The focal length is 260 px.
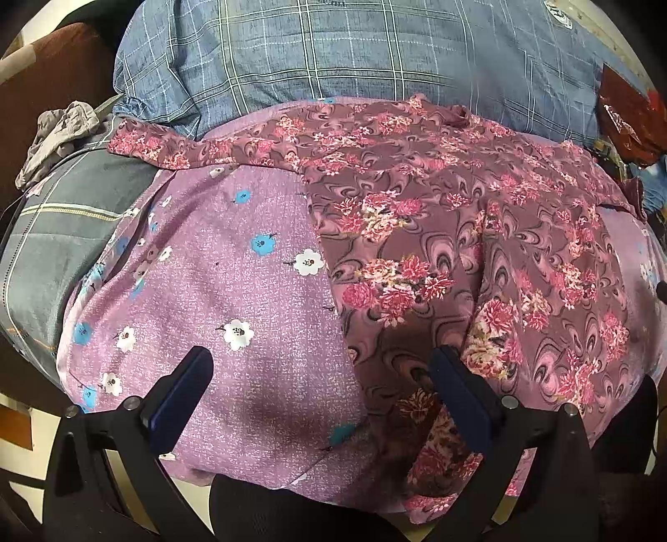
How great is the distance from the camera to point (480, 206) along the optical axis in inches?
7.32

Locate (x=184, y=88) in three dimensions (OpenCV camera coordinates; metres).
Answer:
(-0.254, -0.340, 0.331)

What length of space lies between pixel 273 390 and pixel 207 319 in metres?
0.07

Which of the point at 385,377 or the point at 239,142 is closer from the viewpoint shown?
the point at 385,377

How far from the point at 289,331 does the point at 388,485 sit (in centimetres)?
11.4

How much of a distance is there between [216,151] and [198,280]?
0.21m

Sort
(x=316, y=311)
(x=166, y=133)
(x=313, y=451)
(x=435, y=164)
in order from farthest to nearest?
1. (x=166, y=133)
2. (x=435, y=164)
3. (x=316, y=311)
4. (x=313, y=451)

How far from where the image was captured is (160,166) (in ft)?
1.03

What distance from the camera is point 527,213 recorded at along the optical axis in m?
0.18

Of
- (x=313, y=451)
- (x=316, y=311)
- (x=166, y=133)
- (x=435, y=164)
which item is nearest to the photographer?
(x=313, y=451)

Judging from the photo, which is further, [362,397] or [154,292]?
[154,292]

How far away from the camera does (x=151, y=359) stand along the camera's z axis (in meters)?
0.14

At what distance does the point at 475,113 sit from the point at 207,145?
0.44 meters

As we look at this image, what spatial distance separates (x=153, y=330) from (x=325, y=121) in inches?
13.11

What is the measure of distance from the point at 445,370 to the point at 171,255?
0.22m

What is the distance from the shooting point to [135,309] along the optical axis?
0.17m

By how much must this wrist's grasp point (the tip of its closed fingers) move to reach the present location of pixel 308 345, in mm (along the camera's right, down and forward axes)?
(-8, 9, 22)

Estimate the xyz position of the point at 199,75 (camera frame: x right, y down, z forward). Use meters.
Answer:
(-0.223, -0.358, 0.322)

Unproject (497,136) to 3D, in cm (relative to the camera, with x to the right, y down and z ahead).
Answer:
(27.2, -21.2, 28.9)

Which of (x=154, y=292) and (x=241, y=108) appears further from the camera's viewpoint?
(x=241, y=108)

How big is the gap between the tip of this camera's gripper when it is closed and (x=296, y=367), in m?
0.03

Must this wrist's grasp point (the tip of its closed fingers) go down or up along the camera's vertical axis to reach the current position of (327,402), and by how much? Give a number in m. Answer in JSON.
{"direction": "down", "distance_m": 0.039}

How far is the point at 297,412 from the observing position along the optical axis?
0.13 metres

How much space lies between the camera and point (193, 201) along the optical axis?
24.4 cm

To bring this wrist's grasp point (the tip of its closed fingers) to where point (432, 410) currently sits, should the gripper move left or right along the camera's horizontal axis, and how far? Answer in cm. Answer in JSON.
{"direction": "right", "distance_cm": 6.0}

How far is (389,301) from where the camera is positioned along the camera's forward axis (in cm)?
15.5

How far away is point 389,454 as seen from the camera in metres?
0.11
